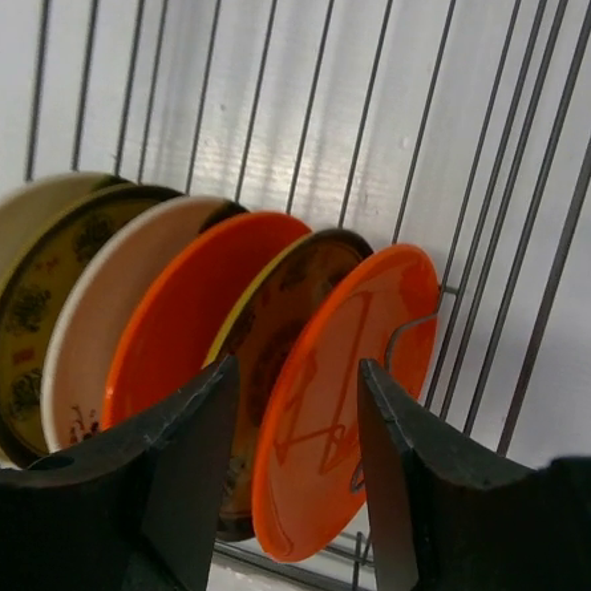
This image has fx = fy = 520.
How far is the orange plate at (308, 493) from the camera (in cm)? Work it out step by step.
Physical size ≈ 14.0 cm
Edges: (276, 559), (391, 248)
Size in pixels = √((391 - 276)² + (559 - 248)²) = 332 px
Depth = focal length · physical size / size in pixels = 520 · 14.0 / 332 = 21.9 cm
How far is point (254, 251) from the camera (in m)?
0.226
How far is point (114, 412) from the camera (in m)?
0.190
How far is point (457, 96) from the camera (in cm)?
27.9
